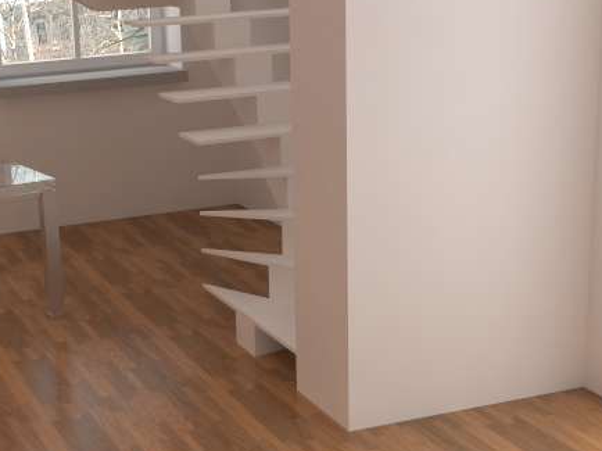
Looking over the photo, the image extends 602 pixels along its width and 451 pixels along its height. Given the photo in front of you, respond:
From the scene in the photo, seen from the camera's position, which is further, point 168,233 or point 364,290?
point 168,233

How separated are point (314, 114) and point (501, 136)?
29.2 inches

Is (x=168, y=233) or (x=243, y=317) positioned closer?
(x=243, y=317)

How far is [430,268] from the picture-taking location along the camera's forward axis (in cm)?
499

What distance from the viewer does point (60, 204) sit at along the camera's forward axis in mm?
8360

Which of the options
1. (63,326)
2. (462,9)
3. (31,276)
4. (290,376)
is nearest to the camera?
(462,9)

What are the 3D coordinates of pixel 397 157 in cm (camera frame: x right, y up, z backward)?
(36, 26, -482)

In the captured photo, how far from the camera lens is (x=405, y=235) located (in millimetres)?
4909

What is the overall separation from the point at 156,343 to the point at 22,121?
8.86 ft

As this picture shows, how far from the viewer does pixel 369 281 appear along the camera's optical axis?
4886 millimetres

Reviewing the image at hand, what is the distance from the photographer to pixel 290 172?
6.26 m

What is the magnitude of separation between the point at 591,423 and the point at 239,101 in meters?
2.76

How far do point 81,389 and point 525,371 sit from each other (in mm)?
1934

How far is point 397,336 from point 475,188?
663mm

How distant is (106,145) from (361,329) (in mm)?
3956

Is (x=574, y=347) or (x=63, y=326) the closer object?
(x=574, y=347)

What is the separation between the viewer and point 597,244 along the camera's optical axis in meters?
5.26

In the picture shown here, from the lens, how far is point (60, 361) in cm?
581

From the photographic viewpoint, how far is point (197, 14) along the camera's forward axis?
7318 mm

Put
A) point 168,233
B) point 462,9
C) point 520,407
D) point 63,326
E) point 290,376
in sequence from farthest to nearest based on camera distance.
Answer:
point 168,233 > point 63,326 > point 290,376 > point 520,407 > point 462,9

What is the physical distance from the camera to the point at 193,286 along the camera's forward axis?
6965mm

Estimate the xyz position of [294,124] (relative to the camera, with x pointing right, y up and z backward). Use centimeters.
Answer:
(-3, 42, -512)

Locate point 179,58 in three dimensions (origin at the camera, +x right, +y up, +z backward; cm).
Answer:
(-66, 91, -670)
